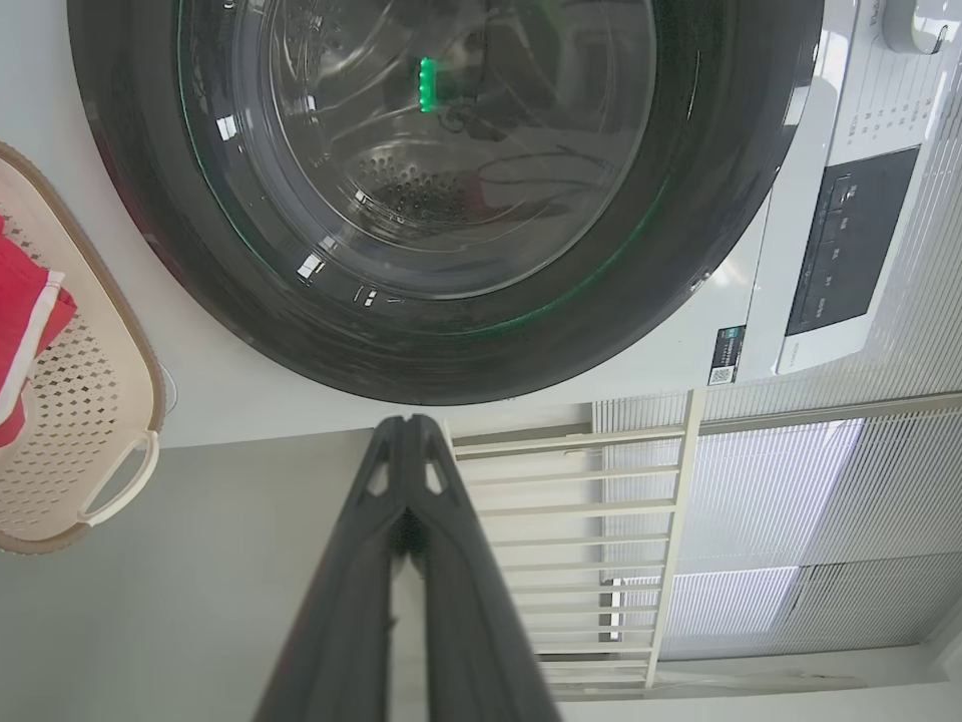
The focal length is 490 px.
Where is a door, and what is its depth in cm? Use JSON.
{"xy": [717, 201], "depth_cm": 34.7}
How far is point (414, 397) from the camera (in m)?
0.460
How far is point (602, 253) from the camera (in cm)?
40.0
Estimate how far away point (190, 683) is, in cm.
73.8
